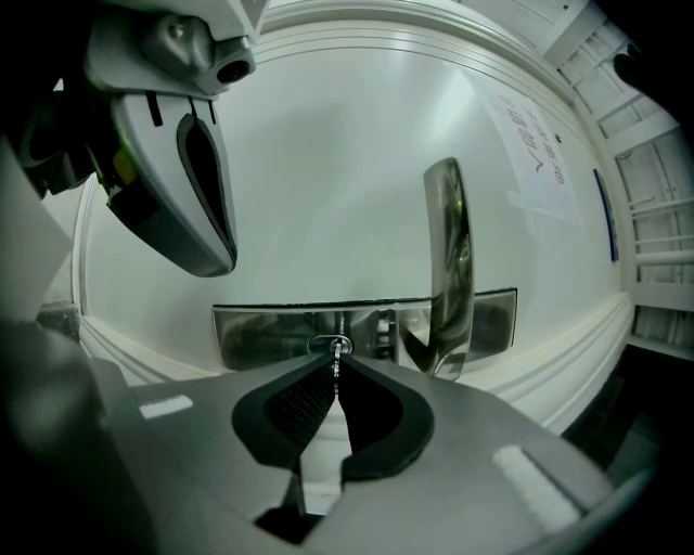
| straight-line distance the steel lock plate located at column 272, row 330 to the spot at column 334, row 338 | 5.7cm |
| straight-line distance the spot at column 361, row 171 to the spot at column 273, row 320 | 16.3cm |
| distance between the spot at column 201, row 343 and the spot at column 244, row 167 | 21.3cm |
